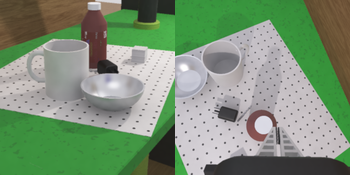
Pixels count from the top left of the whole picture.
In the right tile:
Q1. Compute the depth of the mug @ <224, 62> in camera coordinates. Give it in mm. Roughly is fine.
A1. 418 millimetres

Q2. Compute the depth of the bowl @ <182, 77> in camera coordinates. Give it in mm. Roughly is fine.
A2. 396 millimetres

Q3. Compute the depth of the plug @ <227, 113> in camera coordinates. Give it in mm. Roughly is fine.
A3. 352 millimetres

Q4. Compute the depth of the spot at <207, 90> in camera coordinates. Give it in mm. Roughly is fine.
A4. 396 millimetres

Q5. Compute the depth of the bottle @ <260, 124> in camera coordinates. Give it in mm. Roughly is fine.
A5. 240 millimetres

